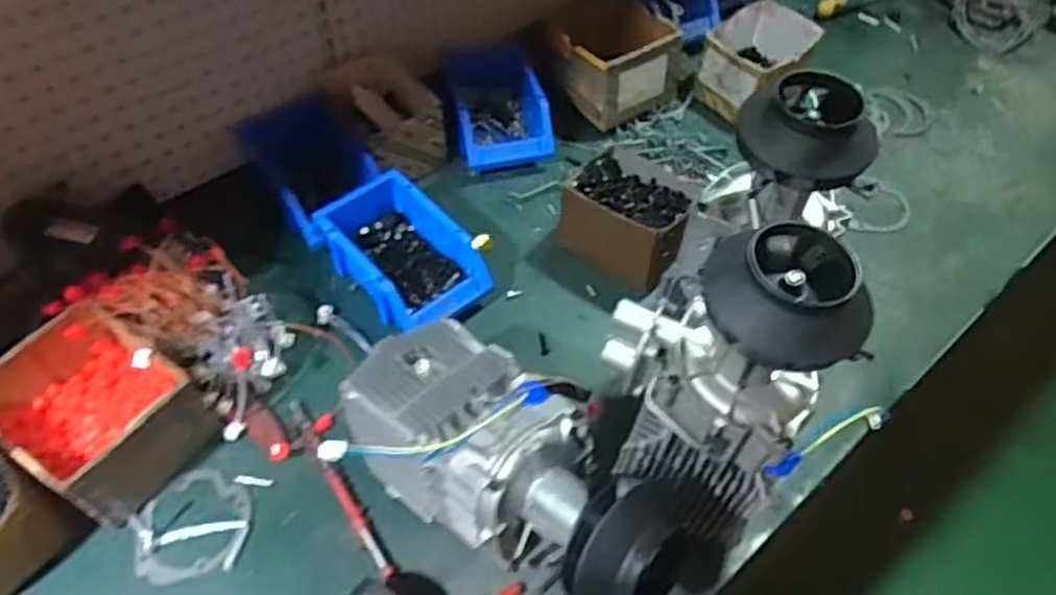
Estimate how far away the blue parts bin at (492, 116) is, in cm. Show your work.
Opposite edges: (488, 47), (512, 167)
Actual span ≈ 16.5 cm
Span in pixels = √((512 − 488)² + (167 − 47)²) = 122 px
Focal length ≈ 720 px
Depth = focal length × actual span ÷ span in pixels = 720 × 16.5 ÷ 122 = 97.4 cm
